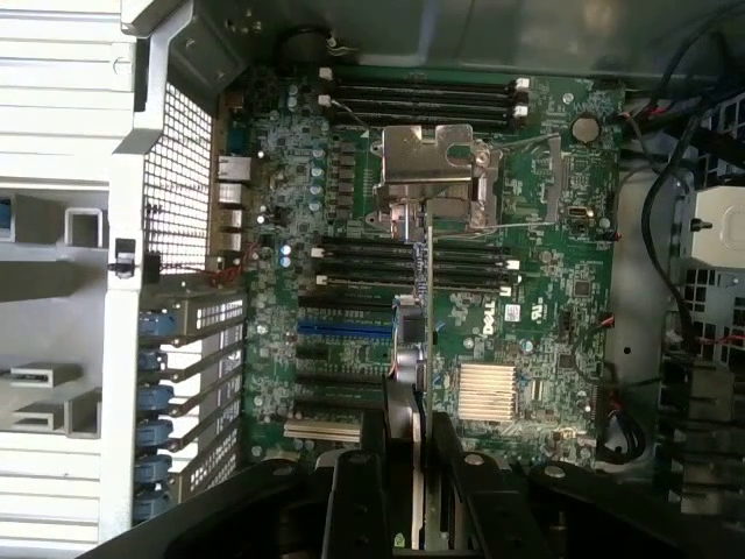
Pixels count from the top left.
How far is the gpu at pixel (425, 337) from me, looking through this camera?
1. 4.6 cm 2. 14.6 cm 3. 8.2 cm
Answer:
2
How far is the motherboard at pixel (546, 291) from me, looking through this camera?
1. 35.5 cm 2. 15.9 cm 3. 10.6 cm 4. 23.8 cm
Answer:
1
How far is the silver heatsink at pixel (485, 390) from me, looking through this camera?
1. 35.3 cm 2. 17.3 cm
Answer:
1
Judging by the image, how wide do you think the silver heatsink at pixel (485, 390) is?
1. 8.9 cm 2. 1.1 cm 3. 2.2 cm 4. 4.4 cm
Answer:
4
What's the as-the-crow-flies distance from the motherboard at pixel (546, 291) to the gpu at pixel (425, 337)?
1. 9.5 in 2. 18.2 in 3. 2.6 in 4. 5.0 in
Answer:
1
